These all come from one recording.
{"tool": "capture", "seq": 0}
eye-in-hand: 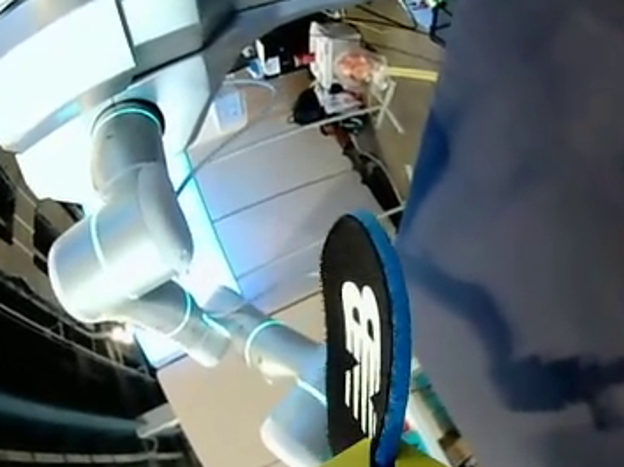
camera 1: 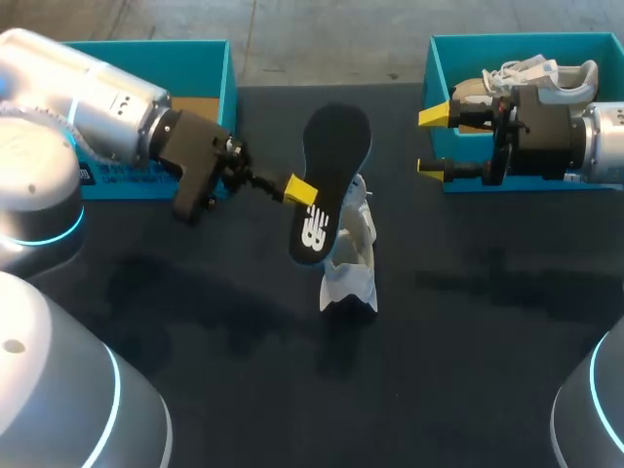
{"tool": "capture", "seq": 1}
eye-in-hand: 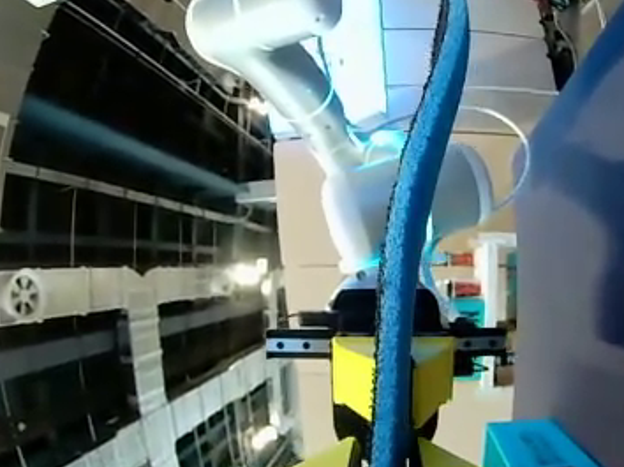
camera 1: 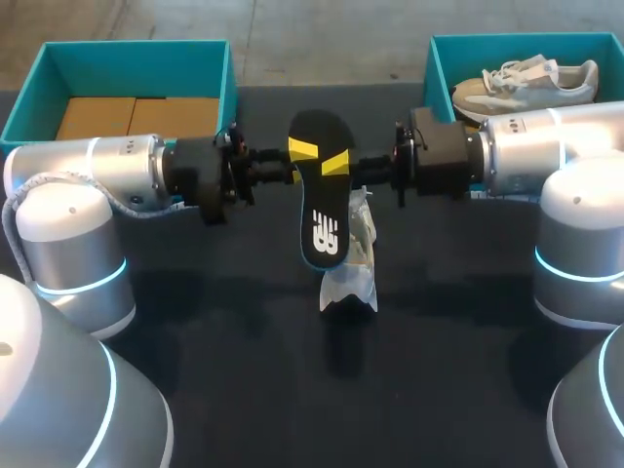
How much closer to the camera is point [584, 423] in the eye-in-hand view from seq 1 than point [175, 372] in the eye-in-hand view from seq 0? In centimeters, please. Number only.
163
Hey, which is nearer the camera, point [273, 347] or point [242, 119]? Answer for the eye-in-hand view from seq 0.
point [273, 347]
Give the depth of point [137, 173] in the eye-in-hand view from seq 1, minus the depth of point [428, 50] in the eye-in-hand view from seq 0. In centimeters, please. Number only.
344
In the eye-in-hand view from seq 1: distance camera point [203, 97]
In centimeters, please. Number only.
595
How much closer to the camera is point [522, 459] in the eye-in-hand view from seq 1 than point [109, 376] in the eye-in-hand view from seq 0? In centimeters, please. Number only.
513
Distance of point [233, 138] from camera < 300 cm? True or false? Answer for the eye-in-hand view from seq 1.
false
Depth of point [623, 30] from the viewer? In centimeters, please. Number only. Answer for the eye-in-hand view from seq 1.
31
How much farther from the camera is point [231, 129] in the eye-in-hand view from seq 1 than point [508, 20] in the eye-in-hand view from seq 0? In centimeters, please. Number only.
638
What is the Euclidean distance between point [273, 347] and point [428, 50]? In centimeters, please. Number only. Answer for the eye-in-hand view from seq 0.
158
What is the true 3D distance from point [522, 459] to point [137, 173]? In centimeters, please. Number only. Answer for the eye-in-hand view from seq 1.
556
